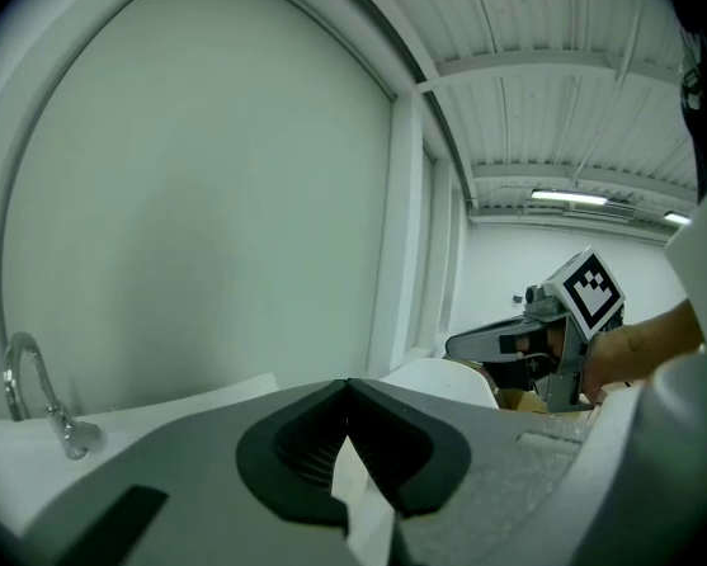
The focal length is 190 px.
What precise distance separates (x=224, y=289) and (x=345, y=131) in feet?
3.174

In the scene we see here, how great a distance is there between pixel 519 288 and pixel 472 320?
115.9 cm

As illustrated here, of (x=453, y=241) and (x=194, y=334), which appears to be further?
(x=453, y=241)

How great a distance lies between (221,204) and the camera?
48.4 centimetres

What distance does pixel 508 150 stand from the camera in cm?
183.9

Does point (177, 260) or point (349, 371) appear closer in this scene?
point (177, 260)

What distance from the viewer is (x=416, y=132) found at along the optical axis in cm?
120.3

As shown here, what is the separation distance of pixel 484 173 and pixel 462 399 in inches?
116.69

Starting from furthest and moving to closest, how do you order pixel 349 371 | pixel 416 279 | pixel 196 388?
1. pixel 416 279
2. pixel 349 371
3. pixel 196 388

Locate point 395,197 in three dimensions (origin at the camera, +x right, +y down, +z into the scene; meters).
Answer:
(0.284, -0.579, 1.219)

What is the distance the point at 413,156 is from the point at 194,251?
1.377 meters

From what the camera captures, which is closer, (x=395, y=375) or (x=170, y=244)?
(x=170, y=244)

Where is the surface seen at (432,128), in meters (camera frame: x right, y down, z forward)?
(0.797, -1.547, 1.546)

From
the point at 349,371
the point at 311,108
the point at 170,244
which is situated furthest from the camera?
the point at 349,371

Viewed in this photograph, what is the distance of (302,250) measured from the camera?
0.750 metres

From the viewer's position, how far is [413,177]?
3.879 feet

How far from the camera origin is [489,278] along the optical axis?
137.73 inches

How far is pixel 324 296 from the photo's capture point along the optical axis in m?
0.878

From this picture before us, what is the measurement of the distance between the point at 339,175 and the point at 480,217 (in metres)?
3.699

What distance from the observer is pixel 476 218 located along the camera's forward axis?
3414 mm

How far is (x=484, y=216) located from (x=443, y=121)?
2.453m

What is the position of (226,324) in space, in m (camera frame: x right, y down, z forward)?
(-0.399, 0.131, 0.531)

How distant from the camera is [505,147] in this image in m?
1.812
